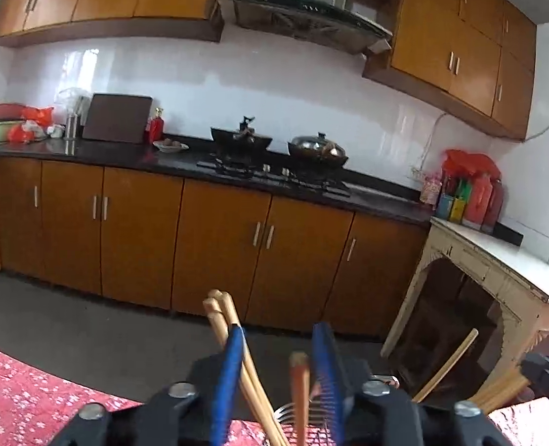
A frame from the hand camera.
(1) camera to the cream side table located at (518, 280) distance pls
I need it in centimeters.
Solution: ~71.6 centimeters
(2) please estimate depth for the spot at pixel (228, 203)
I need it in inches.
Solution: ~49.9 inches
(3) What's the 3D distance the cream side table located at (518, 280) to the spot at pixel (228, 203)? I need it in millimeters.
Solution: ~1131 millimeters
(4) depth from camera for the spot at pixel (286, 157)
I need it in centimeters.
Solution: ~162.3 centimeters
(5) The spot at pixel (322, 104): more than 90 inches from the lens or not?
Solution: no
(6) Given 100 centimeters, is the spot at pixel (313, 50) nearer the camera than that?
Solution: no
